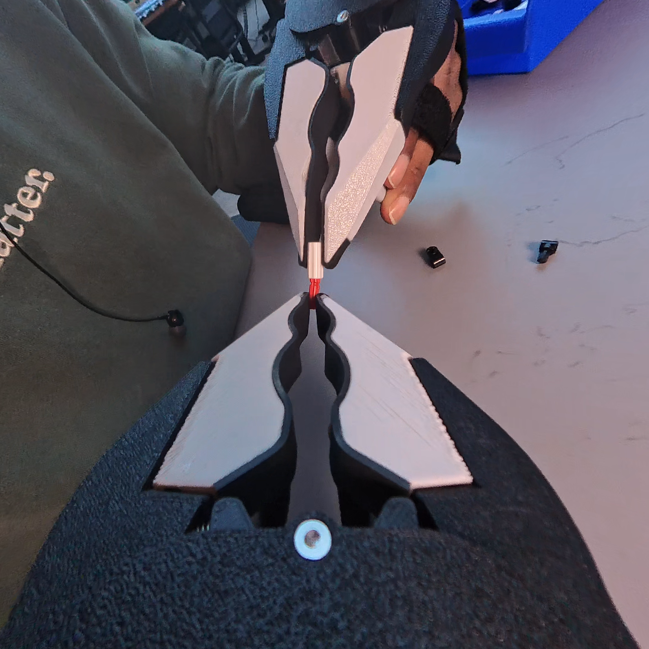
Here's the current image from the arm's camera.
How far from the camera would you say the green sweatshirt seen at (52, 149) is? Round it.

Roughly 21 cm.

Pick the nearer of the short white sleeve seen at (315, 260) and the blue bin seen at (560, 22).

Going with the short white sleeve.

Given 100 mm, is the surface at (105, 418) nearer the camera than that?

No

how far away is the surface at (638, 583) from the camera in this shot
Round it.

I'd say 12 cm.

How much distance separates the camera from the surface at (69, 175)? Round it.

It's about 21 cm away.

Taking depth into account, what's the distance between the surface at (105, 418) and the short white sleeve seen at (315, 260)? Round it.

About 17 cm apart.

